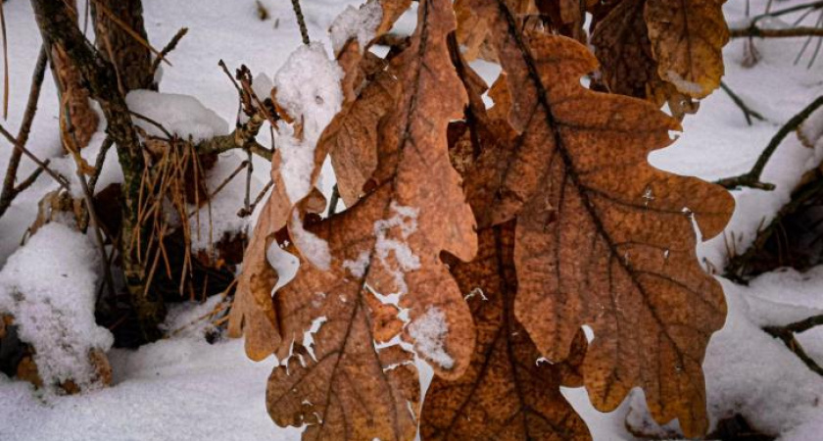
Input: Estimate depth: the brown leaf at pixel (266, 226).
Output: 20.5 cm
